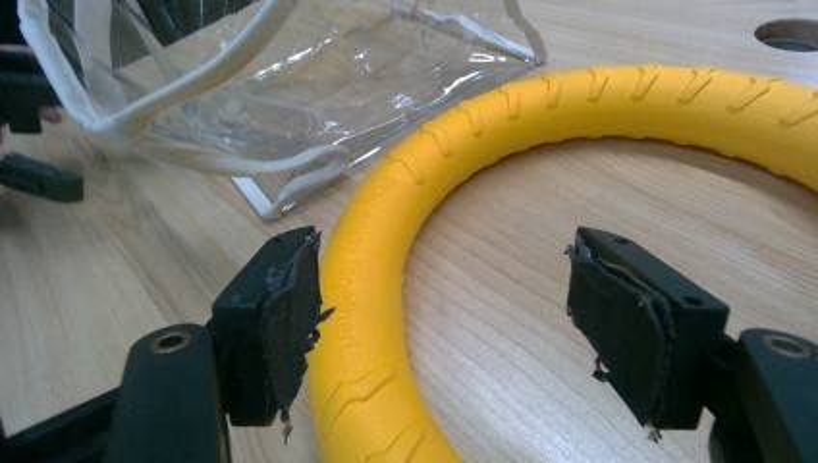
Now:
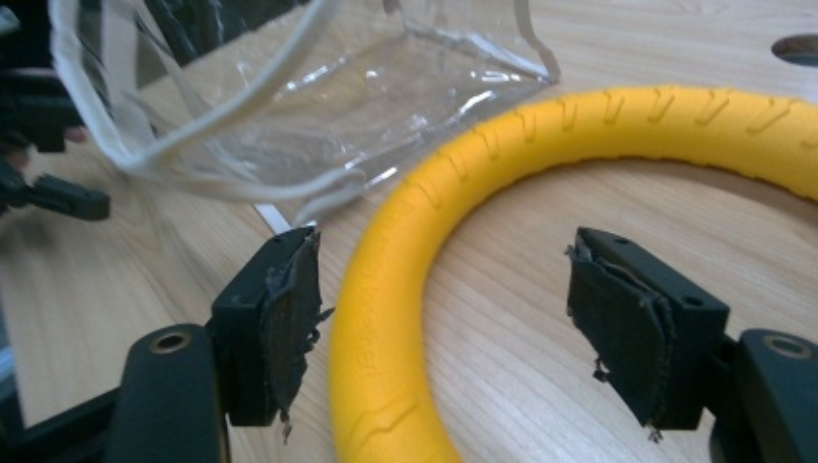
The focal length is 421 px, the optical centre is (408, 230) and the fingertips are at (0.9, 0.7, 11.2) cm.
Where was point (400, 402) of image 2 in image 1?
[377, 372]
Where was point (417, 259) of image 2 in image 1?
[399, 235]
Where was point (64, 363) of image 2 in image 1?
[38, 342]
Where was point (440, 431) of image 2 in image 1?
[419, 402]
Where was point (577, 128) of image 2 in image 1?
[561, 105]
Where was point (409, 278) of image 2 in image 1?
[391, 254]
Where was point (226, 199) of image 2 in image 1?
[203, 170]
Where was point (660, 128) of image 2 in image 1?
[644, 106]
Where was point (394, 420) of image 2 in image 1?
[372, 389]
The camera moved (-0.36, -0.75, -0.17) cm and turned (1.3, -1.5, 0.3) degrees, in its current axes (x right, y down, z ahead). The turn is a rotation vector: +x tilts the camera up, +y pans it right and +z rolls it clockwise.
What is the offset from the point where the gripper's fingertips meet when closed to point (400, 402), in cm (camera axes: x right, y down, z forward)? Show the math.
In image 1: (377, 372)
Lens distortion: small
Without the rotation = (377, 372) rotated by (-1.3, 1.5, -0.3) degrees = (389, 383)
Shift in y = 383 - 402 = -19 px
Pixels from centre = 383 - 230 = 153 px
Depth = (focal length × move down - pixels from centre × move ahead) / shift = (421 × (-0.75) - 153 × (-0.17)) / (-19) = (-315.75 - (-26.01)) / (-19) = -289.74 / (-19) = 15.2 cm
Right of the camera = (x - centre x) × depth / focal length = (400 - 408) × 15.2 / 421 = -0.3 cm
Down from the camera = (y - centre y) × depth / focal length = (402 - 230) × 15.2 / 421 = 6.2 cm
From the fingertips = (right, down, depth) - fingertips = (-0.3, 6.2, 15.2) - (0.9, 0.7, 11.2) = (-1.2, 5.5, 4.0) cm
Would the fingertips close on that exact spot? no
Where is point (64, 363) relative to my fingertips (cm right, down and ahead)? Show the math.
In image 1: (38, 342)
Lens distortion: small, but there's too little parallax to triangulate reliably
Depth by eye ≈ 24.1 cm
Right of the camera ≈ -19.9 cm
Down from the camera ≈ 7.7 cm
From the fingertips = (right, down, depth) - fingertips = (-19.9, 7.7, 24.1) - (0.9, 0.7, 11.2) = (-20.8, 7.0, 12.9) cm
Would the fingertips close on that exact spot? no
